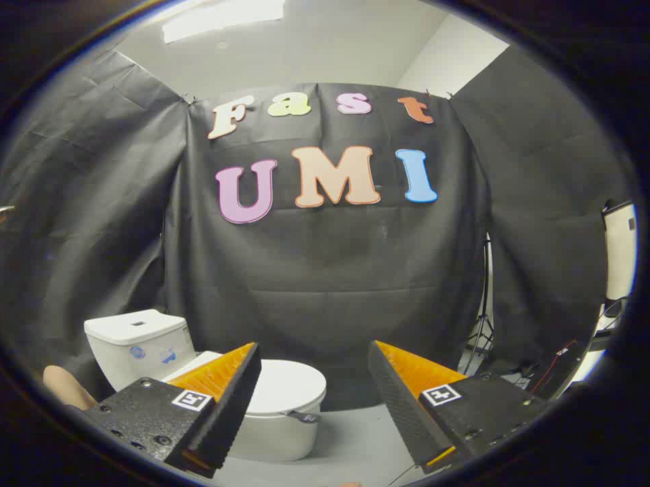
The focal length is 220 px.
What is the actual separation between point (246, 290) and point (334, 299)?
0.31 m

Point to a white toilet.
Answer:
[278,433]

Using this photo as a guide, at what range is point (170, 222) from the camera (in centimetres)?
69.6

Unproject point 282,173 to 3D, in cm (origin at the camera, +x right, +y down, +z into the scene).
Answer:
(-15.9, -30.6, 77.9)

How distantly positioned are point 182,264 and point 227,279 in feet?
0.66

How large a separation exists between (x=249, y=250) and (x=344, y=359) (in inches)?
22.97

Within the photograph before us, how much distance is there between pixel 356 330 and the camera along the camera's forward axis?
0.73m

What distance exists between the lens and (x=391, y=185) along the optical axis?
0.80 meters

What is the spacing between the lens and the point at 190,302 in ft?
2.30

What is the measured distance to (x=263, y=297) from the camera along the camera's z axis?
0.72 m

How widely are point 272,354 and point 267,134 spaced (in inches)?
40.03

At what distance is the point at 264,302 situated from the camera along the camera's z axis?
2.357 feet

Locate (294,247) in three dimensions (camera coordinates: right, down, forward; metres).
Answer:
(-0.106, 0.015, 0.748)

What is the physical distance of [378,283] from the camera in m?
0.75

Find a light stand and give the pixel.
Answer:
(483, 331)

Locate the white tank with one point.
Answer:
(139, 341)

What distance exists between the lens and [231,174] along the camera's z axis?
0.76 metres
